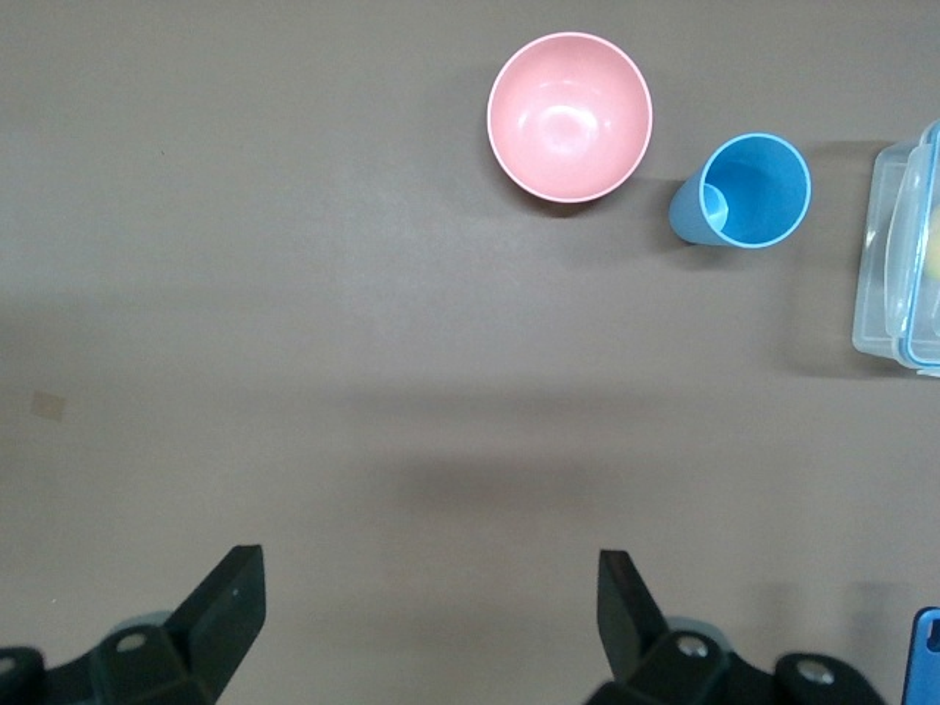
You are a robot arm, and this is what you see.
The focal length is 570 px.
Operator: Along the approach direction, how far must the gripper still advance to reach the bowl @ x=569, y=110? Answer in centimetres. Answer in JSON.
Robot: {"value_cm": 36.2}
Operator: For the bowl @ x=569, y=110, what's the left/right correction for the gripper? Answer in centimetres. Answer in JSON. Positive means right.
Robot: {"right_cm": 9.8}
